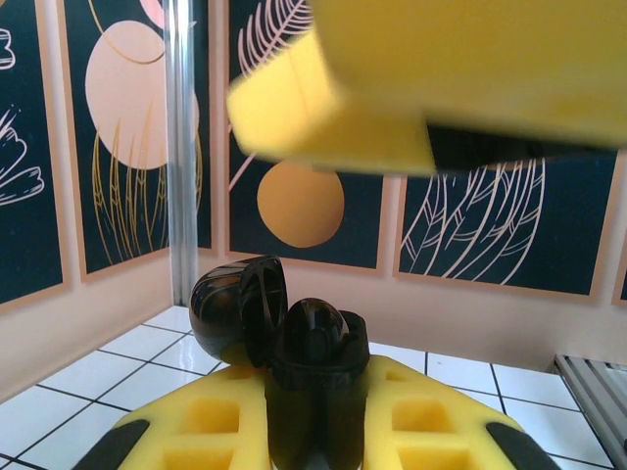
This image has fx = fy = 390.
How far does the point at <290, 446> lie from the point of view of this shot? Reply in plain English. The distance from the camera to the point at <290, 446> comes out to 2.8 inches.
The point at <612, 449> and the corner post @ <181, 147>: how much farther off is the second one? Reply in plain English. The depth of the corner post @ <181, 147> minus the depth of the point at <612, 449> comes out to 13.3 inches.
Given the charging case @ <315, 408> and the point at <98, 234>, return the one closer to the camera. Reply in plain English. In the comparison between the charging case @ <315, 408> and the point at <98, 234>, the closer to the camera is the charging case @ <315, 408>.
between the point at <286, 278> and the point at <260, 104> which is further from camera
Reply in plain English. Ranking the point at <286, 278> and the point at <260, 104> by depth, the farther comes out as the point at <286, 278>.
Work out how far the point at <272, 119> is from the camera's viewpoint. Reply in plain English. The distance from the camera to the point at <272, 119> comes out to 3.8 inches.
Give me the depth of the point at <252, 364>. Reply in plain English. In camera coordinates, the point at <252, 364> has a depth of 3.0 inches.
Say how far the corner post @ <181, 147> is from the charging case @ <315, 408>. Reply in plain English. The distance of the corner post @ <181, 147> from the charging case @ <315, 408> is about 30.9 inches.
